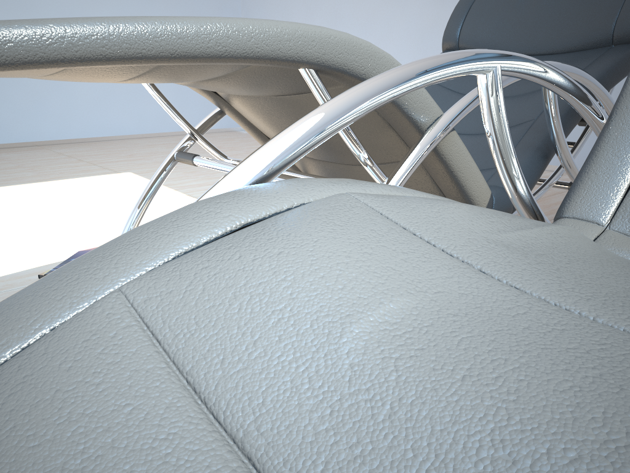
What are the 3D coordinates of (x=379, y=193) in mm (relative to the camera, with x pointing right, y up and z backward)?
(57, 38, -483)

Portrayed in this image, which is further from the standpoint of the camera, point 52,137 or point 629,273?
point 52,137

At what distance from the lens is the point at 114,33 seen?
659mm

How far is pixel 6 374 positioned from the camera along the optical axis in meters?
0.28

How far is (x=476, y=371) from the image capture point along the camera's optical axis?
236 millimetres

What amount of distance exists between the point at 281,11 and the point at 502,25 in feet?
13.4

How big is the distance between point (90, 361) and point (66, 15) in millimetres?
5547

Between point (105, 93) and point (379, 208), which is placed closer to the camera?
point (379, 208)

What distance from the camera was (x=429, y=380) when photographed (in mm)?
235

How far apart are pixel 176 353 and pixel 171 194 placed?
285 centimetres

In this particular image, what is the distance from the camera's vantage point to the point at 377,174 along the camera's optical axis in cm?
103

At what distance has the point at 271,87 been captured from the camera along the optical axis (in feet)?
3.41

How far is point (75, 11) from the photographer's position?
5.00 meters

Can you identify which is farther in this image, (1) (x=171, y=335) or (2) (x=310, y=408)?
(1) (x=171, y=335)

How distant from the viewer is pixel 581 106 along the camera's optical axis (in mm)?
929

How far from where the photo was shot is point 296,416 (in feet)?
0.77

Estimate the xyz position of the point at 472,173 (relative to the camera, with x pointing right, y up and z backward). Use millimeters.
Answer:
(344, 138, -1191)

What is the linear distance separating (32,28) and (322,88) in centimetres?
43

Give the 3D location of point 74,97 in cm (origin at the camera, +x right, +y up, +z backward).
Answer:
(-227, 131, -515)

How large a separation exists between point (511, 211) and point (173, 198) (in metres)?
2.02

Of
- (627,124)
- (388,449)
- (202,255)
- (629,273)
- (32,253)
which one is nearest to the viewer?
(388,449)

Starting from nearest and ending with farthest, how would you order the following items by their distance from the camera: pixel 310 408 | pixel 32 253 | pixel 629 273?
pixel 310 408 → pixel 629 273 → pixel 32 253

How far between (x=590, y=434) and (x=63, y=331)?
0.84 ft
